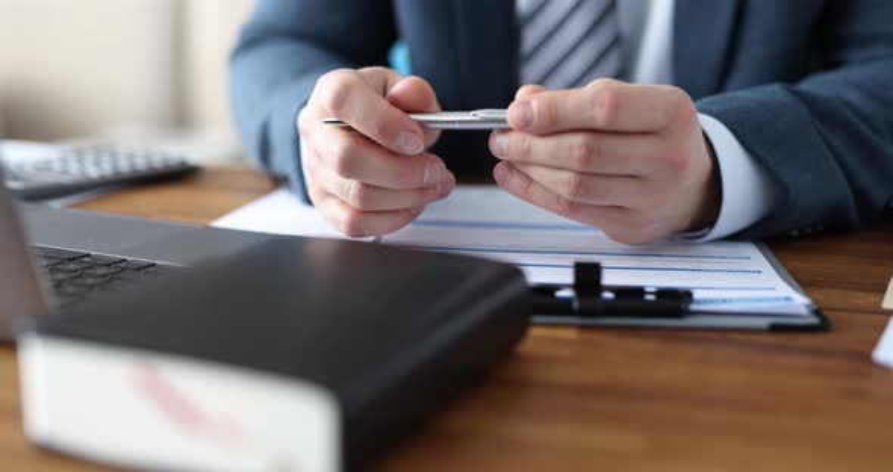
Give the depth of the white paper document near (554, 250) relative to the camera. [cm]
Looks like 78.1 centimetres.
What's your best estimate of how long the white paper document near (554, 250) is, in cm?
34.5 centimetres or so.
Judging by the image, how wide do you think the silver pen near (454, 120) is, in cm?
0.9 centimetres, roughly.
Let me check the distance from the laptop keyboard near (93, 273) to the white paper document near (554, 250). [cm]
Roughly 25.8 centimetres.
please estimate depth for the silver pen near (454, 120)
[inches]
Maybe 28.2 inches.
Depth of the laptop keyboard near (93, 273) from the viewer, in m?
The laptop keyboard near (93, 273) sits about 0.680 metres away.
